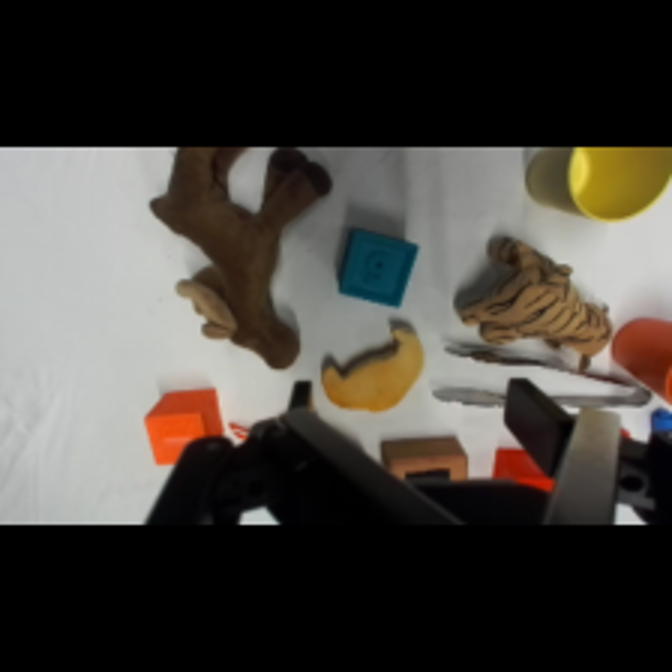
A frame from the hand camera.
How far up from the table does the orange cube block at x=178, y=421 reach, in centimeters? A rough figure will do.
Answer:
5
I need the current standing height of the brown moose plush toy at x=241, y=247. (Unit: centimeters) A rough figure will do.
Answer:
6
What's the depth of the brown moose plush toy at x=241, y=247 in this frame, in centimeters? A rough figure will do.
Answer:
30
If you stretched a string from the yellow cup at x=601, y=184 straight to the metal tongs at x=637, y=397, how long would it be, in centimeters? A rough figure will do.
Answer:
24
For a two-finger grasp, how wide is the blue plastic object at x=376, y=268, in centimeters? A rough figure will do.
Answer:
6
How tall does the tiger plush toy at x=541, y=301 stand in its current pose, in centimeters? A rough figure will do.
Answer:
8
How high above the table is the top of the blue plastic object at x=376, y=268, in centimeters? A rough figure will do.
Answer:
5
